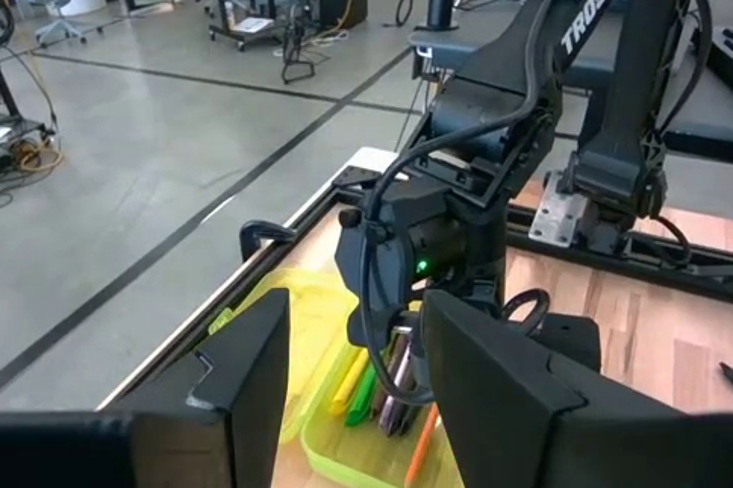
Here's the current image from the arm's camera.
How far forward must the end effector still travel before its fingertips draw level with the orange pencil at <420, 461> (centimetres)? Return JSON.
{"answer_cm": 23.0}
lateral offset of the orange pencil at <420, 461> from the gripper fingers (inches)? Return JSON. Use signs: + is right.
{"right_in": 3.3}
